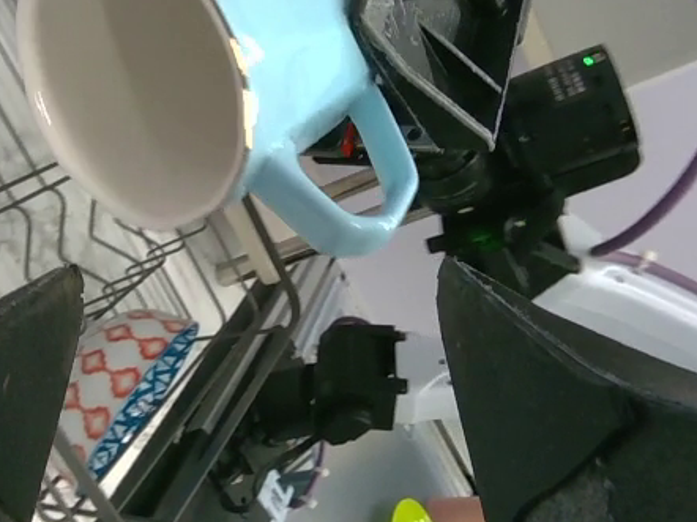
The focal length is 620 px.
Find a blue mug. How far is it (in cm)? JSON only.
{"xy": [190, 52], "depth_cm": 17.0}
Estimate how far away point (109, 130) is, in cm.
18.6
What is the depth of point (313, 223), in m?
0.16
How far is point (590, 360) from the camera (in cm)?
8.6
